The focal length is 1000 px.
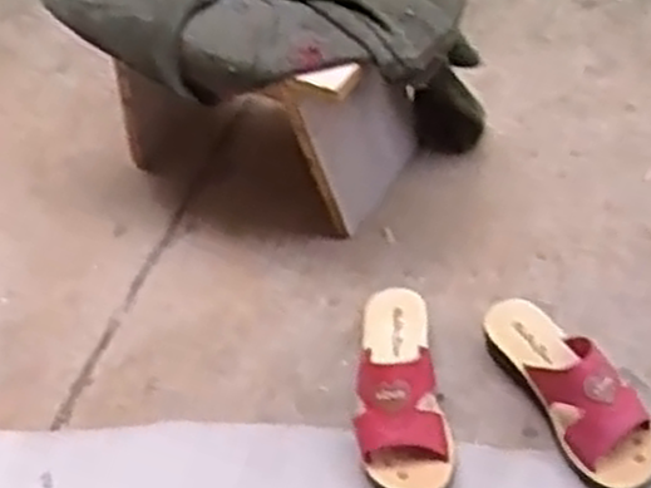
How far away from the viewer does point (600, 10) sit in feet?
4.355

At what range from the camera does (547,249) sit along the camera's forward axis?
1.076 metres

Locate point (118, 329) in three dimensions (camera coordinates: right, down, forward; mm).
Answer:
(-220, 92, 1090)

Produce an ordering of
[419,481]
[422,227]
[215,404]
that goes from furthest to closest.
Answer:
1. [422,227]
2. [215,404]
3. [419,481]

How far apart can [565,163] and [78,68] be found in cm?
66.0

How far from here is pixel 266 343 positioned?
41.70 inches

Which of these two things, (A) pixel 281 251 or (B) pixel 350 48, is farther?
(A) pixel 281 251

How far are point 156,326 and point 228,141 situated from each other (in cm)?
26.8

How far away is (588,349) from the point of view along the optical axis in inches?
35.81

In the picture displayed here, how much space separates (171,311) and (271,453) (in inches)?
8.78

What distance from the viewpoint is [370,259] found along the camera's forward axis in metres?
1.109

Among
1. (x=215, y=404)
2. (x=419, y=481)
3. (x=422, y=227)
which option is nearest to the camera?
(x=419, y=481)

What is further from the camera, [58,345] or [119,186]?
[119,186]

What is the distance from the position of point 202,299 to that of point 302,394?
0.558 feet

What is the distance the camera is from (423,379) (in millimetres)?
925

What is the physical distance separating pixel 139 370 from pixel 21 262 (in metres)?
0.216

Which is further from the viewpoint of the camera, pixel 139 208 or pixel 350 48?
pixel 139 208

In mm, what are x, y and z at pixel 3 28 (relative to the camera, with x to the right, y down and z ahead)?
(-450, -302, 1471)

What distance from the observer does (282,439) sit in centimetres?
96.9

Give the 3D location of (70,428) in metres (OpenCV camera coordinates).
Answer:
(-0.255, 0.187, 1.028)

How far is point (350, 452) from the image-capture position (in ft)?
3.071

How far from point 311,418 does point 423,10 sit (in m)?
0.420

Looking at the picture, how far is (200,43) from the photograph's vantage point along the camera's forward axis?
3.271 ft
